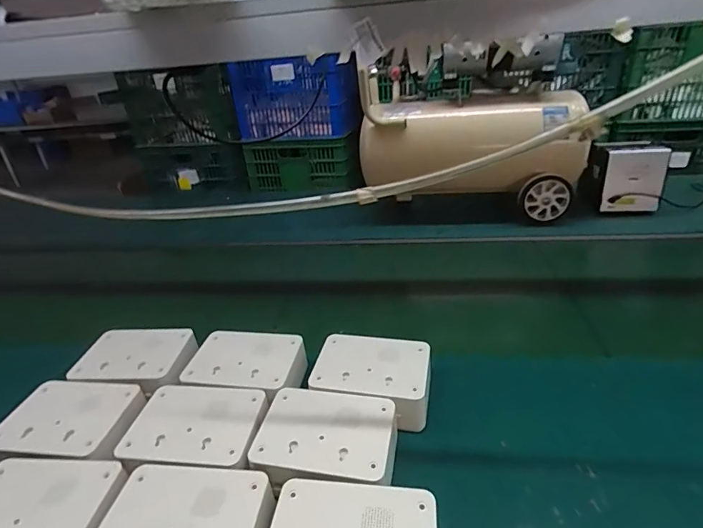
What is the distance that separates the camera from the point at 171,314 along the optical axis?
2.731ft

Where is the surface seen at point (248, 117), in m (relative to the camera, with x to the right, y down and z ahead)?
(-0.390, -0.556, 1.596)

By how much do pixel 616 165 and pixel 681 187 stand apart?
0.292 meters

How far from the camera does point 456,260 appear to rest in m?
0.970

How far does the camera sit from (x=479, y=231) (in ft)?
3.155

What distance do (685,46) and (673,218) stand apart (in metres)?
0.801

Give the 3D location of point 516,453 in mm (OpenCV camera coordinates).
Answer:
(177, 203, 454)

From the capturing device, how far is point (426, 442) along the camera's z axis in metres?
0.476

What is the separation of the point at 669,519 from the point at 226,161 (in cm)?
162.3

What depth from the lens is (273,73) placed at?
1553 mm

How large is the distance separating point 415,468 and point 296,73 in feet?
4.713

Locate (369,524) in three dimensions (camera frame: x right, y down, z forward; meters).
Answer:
(0.014, 0.219, 0.352)

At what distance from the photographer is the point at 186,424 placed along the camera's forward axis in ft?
1.503

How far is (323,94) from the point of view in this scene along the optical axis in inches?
60.58

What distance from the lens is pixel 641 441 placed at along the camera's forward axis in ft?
1.506

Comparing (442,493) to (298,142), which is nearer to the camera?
(442,493)

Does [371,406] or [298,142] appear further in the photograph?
[298,142]

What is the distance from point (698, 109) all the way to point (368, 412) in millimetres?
1640

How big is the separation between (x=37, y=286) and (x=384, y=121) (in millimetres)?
842

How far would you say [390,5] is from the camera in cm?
42.4

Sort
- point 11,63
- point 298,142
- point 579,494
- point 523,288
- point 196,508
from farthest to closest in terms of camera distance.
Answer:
point 298,142 → point 523,288 → point 11,63 → point 579,494 → point 196,508

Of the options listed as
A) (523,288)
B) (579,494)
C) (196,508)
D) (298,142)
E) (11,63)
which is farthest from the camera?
(298,142)

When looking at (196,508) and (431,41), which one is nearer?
(196,508)
